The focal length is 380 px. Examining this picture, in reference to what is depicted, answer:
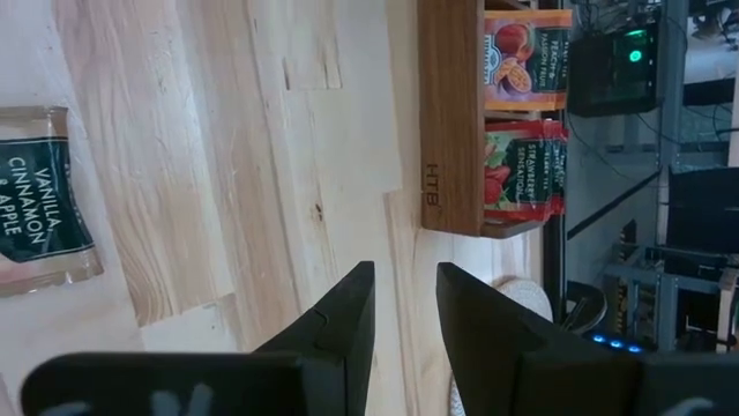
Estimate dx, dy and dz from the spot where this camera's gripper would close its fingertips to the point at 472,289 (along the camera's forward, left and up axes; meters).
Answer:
(-0.024, -0.013, 0.001)

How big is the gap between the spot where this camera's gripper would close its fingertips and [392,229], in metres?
0.16

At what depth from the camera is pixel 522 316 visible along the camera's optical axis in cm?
7.1

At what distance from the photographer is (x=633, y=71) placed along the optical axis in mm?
2242

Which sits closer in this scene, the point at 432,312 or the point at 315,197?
the point at 315,197

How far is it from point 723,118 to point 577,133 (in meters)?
0.84

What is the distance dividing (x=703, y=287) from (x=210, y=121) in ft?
11.53

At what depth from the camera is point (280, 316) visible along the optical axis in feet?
0.69

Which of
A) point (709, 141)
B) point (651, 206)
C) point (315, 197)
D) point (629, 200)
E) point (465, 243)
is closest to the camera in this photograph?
point (315, 197)

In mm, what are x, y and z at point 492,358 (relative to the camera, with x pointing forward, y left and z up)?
(69, -23, -28)

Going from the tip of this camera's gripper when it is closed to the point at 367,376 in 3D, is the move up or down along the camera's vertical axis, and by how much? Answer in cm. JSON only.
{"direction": "down", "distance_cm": 1.9}

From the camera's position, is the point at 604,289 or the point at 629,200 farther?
the point at 629,200

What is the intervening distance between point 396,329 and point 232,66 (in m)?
0.20

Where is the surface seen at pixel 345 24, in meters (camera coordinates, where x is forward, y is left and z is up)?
(0.225, 0.015, 0.112)

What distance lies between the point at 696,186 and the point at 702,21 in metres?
1.84

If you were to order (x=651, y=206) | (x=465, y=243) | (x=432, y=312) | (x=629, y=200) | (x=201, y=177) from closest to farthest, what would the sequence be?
(x=201, y=177) < (x=432, y=312) < (x=465, y=243) < (x=629, y=200) < (x=651, y=206)

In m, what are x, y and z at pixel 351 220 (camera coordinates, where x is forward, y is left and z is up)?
(0.240, 0.012, -0.006)

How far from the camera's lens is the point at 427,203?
0.922 ft

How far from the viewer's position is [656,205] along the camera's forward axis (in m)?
4.09

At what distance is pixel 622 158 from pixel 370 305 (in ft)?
11.93

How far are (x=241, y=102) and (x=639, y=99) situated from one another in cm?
274.0

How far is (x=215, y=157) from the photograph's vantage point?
17.9 cm

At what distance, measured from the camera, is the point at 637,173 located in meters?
3.62

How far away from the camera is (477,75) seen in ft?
0.79

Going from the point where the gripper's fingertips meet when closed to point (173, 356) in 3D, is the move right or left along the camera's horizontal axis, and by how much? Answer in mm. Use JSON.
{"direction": "left", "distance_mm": 29}

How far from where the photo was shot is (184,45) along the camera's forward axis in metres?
0.17

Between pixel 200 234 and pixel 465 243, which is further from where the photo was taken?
pixel 465 243
